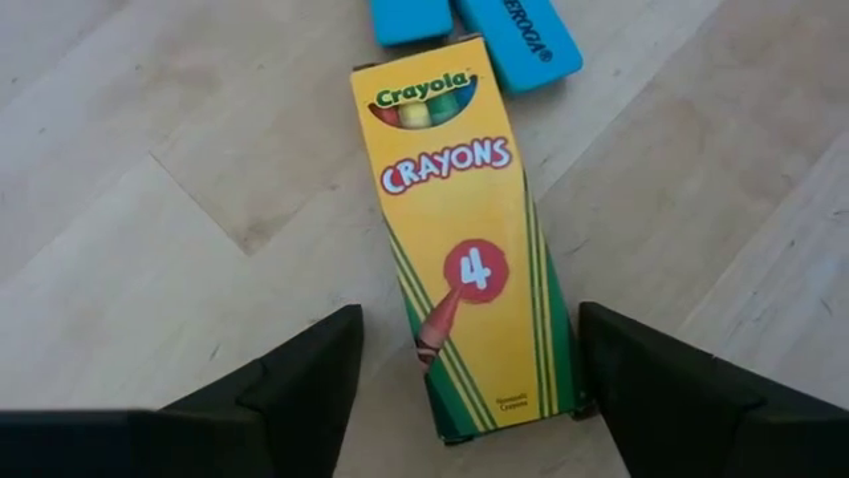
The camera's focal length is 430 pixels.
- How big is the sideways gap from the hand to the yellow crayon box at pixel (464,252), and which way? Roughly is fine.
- Something like 2 mm left.
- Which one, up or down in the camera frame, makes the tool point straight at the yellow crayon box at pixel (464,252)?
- Shift up, then it points at the yellow crayon box at pixel (464,252).
